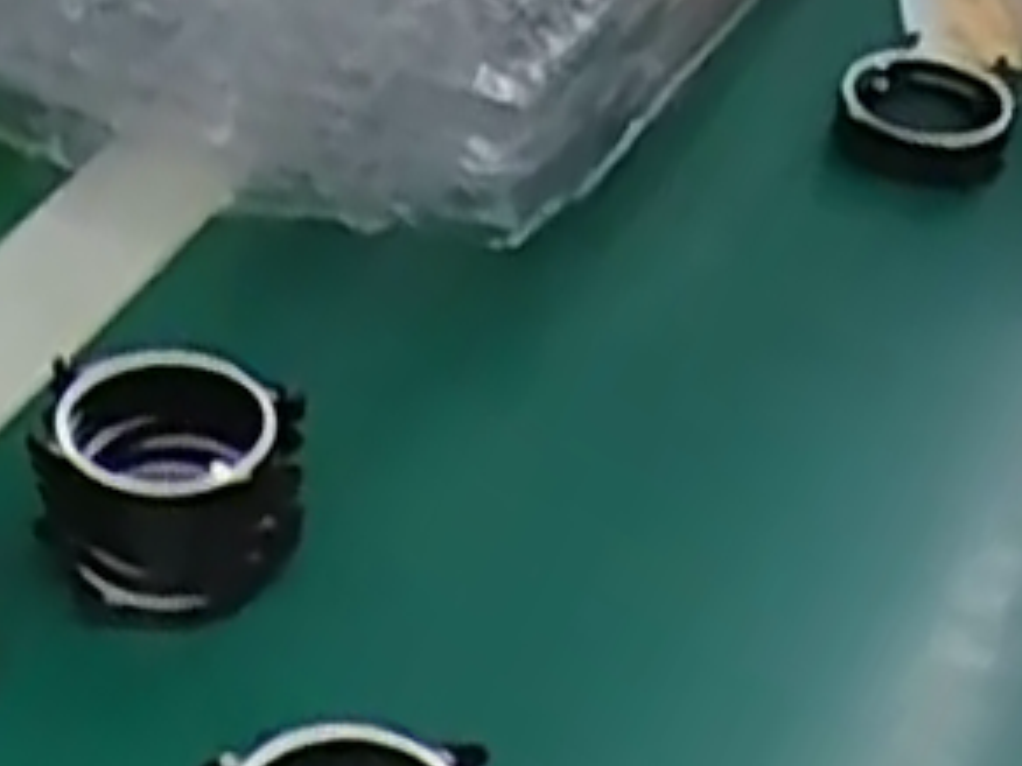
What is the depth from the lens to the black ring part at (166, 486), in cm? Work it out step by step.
Edges: (34, 477), (303, 477)
True size across the view ≈ 5.7 cm
Size in pixels = 303 - 34 = 269 px
Focal length ≈ 2070 px
Depth = focal length × true size / size in pixels = 2070 × 5.7 / 269 = 43.9 cm
